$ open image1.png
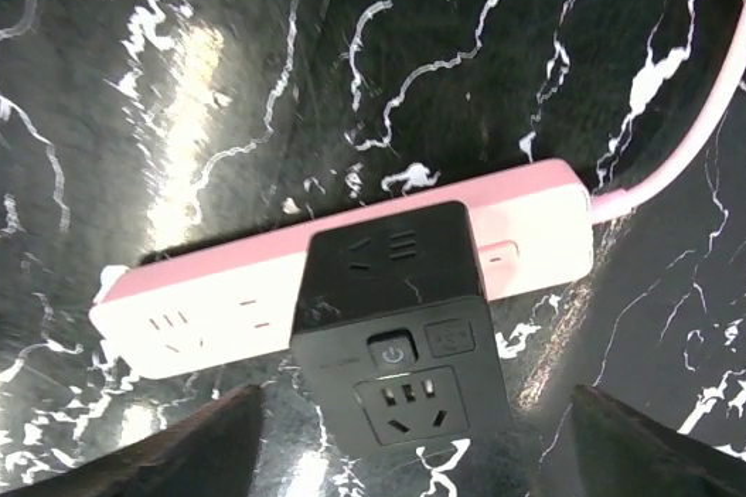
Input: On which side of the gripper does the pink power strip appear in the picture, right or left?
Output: Left
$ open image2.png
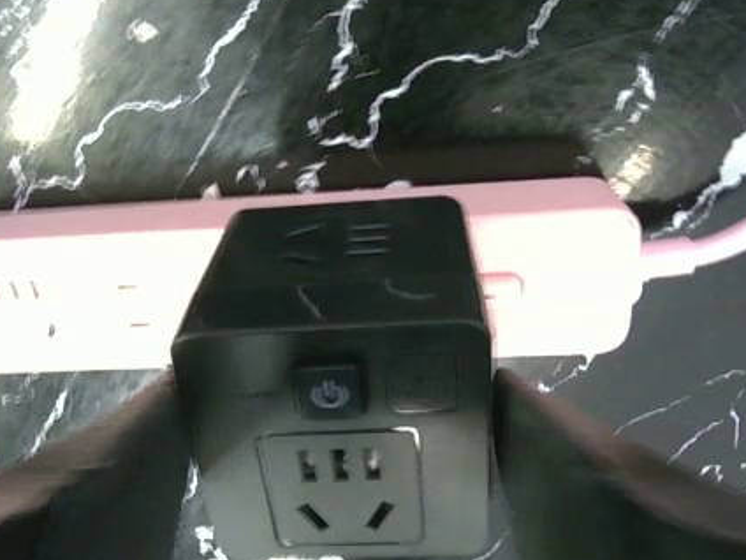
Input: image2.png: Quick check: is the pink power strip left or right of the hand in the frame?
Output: Left
